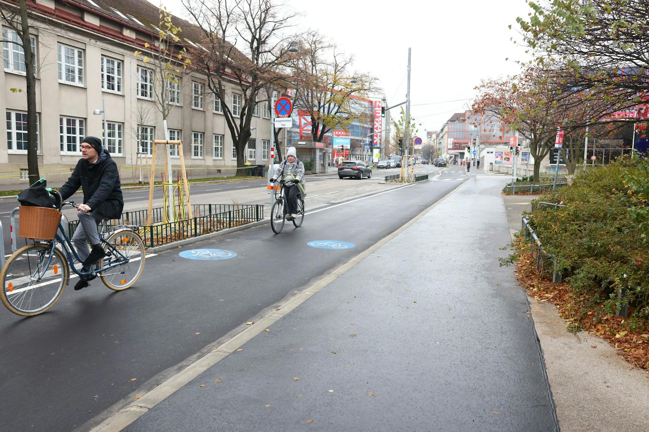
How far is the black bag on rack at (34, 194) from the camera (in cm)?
510.5
